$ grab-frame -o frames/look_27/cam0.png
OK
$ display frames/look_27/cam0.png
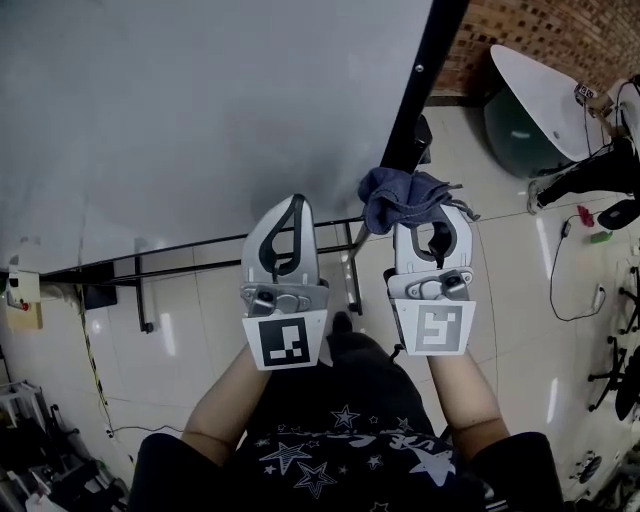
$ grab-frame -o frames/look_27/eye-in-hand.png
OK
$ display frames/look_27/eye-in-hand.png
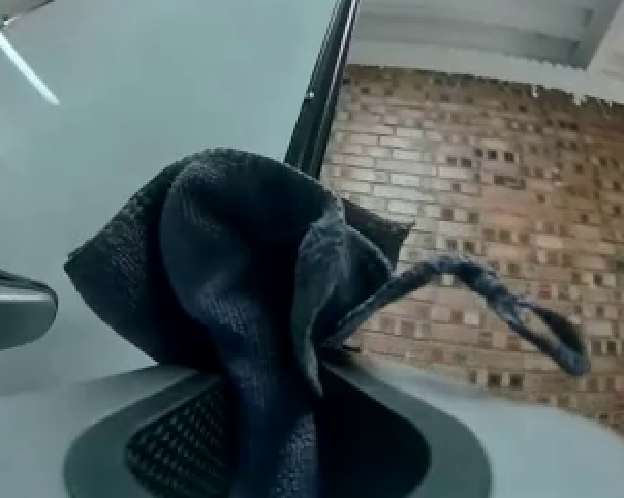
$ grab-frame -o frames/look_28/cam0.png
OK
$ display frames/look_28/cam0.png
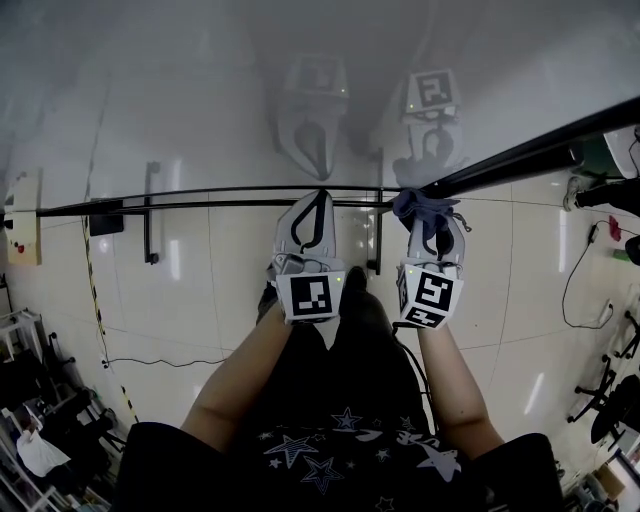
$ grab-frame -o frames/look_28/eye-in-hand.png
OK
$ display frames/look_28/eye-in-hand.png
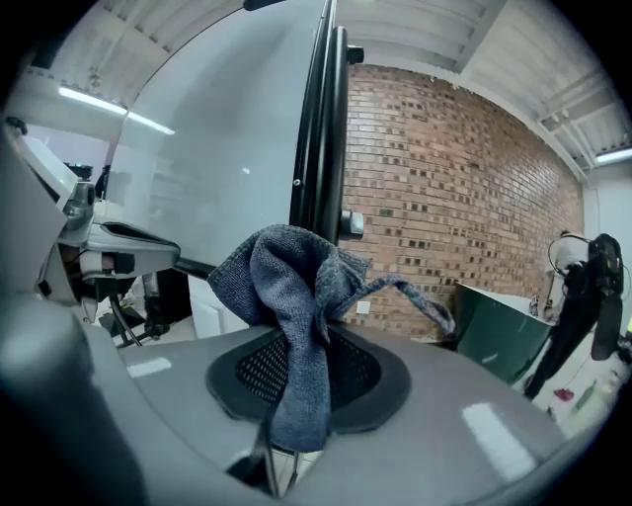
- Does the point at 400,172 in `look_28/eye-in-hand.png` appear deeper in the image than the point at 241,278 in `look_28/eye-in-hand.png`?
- Yes
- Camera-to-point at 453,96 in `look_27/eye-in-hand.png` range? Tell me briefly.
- 45.8 in or so.
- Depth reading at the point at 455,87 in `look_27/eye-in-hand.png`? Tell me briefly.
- Roughly 46.3 in.
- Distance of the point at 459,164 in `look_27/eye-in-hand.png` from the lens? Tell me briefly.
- Close to 41.4 in.
